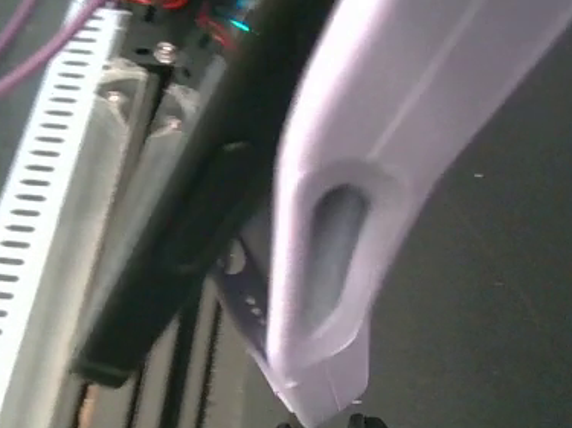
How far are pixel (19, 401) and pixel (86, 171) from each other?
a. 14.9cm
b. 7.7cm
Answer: a. 14.9cm
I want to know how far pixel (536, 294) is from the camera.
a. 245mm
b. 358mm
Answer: b. 358mm
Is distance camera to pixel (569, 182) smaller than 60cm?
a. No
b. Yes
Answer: b. Yes
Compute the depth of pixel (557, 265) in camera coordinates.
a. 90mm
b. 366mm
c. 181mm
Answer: b. 366mm
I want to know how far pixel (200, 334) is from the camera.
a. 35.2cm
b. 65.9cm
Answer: a. 35.2cm
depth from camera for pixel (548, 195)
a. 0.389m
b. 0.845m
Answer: a. 0.389m
